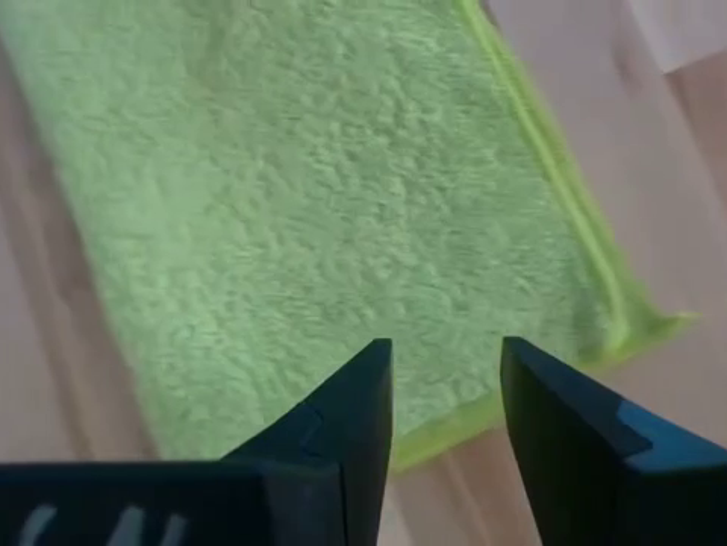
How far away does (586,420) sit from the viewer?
0.07 m

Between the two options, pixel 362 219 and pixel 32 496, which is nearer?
pixel 32 496

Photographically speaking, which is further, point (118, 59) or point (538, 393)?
point (118, 59)

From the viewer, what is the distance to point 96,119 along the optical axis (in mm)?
181

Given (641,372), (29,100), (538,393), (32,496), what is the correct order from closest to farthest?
(32,496) → (538,393) → (641,372) → (29,100)

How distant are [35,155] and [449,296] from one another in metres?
0.15

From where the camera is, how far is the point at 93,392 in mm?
169

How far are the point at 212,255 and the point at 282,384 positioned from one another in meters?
0.05

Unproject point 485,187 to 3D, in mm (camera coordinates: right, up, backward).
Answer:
(40, 28, -157)

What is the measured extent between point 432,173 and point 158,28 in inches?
4.46

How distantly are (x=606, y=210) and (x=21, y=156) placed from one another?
0.20 meters

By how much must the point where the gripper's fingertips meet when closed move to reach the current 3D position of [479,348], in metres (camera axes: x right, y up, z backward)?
(0.018, -0.005, -0.044)

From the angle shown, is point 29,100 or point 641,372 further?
point 29,100

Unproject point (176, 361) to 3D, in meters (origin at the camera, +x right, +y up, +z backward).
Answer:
(-0.061, -0.029, -0.166)

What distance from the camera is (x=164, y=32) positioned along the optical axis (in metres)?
0.18

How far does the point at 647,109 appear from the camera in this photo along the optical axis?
15.3cm

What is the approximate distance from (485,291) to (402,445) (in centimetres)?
5.4

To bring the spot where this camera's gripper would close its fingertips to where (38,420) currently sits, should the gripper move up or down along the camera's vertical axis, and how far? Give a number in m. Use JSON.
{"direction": "down", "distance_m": 0.030}

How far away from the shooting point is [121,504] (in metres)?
0.04

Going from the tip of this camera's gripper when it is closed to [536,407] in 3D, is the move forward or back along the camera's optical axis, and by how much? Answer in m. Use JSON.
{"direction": "back", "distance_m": 0.028}

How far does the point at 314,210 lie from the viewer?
165 millimetres

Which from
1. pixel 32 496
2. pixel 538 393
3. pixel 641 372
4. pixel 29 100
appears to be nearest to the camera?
pixel 32 496

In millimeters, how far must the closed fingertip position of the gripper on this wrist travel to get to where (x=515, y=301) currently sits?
54

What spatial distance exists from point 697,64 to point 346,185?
0.12m

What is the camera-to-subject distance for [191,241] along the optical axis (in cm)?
17.0

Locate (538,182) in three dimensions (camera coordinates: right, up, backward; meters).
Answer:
(0.057, 0.029, -0.155)

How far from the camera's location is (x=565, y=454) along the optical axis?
70mm
